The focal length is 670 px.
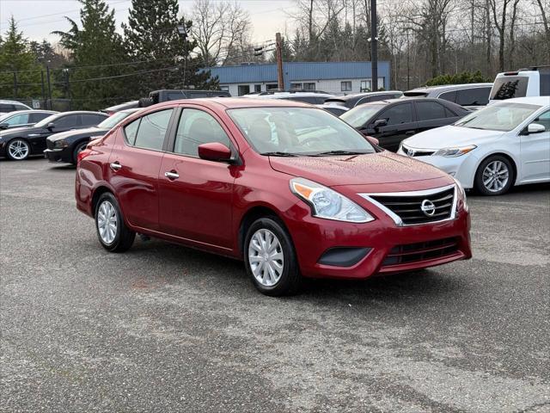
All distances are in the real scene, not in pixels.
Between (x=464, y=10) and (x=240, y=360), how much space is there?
191 feet

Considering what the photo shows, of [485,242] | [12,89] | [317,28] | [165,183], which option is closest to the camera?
[165,183]

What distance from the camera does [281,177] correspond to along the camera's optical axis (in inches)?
209

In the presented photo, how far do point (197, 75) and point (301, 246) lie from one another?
160 feet

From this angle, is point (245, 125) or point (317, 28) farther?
point (317, 28)

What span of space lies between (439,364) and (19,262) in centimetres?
475

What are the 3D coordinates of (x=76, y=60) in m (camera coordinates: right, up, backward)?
(-19.29, 14.13, -65.25)

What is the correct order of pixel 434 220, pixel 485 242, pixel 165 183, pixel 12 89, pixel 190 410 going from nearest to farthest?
pixel 190 410
pixel 434 220
pixel 165 183
pixel 485 242
pixel 12 89

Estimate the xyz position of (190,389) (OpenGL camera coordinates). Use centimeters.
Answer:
(-47, -102, -376)

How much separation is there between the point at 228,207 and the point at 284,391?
2269 mm

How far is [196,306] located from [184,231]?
1.07 metres

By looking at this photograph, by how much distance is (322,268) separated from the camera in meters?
5.02

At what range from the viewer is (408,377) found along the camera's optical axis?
3850 millimetres

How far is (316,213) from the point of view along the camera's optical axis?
198 inches

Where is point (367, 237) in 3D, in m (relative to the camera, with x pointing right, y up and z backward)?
(0.68, -0.22, -4.93)

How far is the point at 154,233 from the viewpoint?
21.7 ft

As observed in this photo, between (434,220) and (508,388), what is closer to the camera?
(508,388)

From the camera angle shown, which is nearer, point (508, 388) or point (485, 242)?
point (508, 388)

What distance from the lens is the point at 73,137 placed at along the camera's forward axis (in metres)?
17.2

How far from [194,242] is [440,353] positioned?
269cm

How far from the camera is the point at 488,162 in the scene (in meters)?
10.6

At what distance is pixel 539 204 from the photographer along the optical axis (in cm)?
993

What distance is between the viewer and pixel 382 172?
17.7ft
